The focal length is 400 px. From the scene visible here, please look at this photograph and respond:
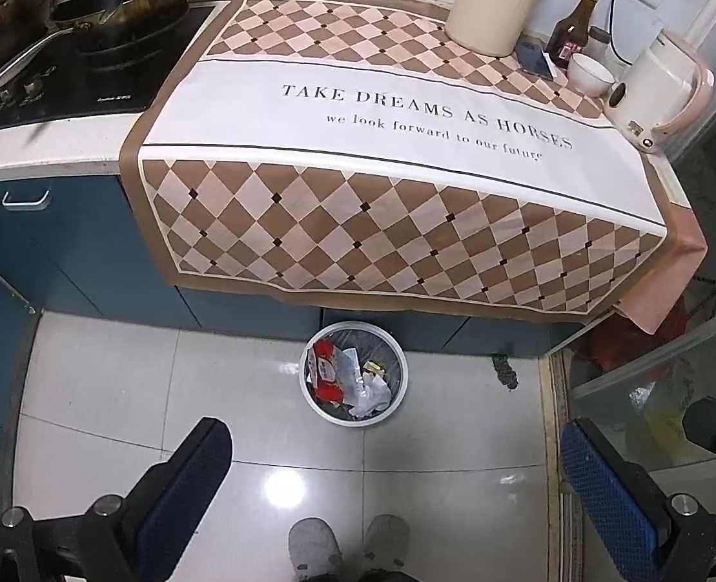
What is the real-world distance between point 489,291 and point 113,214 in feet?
2.184

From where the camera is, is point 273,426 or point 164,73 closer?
point 164,73

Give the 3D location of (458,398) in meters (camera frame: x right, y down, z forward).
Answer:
(0.300, 0.323, 1.132)

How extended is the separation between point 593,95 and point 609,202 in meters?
0.332

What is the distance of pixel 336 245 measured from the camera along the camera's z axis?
58.2 centimetres

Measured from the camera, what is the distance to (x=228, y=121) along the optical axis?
0.482 m

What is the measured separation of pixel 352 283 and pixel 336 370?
1.047 ft

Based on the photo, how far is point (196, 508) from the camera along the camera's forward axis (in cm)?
8.9

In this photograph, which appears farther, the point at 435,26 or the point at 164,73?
the point at 435,26

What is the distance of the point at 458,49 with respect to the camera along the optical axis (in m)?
0.658

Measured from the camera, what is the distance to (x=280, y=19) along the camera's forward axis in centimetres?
64.4

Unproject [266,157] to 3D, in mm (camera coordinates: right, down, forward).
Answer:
(-114, -163, 461)

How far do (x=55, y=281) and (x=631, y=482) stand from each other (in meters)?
1.160

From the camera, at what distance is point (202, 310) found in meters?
0.928

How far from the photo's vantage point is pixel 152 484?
0.079 m

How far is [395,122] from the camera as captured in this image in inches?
20.31

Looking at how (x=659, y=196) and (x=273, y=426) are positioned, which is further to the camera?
(x=273, y=426)

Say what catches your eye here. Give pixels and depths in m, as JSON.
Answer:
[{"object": "checked cloth", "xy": [405, 169], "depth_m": 0.475}, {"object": "red wrapper", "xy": [325, 366], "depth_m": 0.870}, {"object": "round white bin", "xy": [355, 376], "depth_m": 0.950}, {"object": "utensil jar", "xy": [494, 19], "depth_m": 0.590}]
